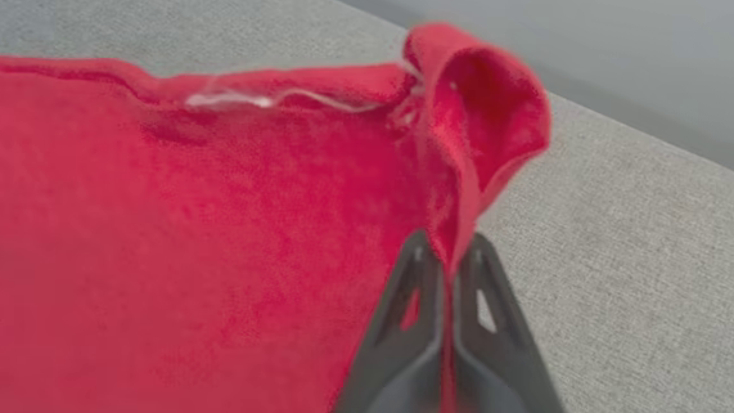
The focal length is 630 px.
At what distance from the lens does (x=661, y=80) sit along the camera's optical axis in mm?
547

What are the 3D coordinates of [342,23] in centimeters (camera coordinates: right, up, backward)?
(-1.6, 12.3, -42.8)

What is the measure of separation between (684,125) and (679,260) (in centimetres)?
31.0

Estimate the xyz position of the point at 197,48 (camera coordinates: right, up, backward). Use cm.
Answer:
(-10.5, 9.8, -40.2)

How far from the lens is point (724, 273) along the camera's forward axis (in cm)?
30.7

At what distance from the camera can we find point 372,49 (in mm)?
409

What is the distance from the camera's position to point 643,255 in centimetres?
31.3

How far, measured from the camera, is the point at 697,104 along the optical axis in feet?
1.774

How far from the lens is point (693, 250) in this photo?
1.035ft

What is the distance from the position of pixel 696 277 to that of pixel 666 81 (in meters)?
0.300

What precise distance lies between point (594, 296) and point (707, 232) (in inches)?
3.17

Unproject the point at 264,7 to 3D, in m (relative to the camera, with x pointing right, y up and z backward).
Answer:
(-0.069, 0.135, -0.434)

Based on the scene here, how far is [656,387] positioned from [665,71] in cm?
35.7

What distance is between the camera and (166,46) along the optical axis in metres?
0.402

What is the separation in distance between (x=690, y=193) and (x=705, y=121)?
0.257m

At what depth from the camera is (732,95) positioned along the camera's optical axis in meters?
0.512

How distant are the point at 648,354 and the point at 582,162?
0.115m

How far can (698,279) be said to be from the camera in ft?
1.001
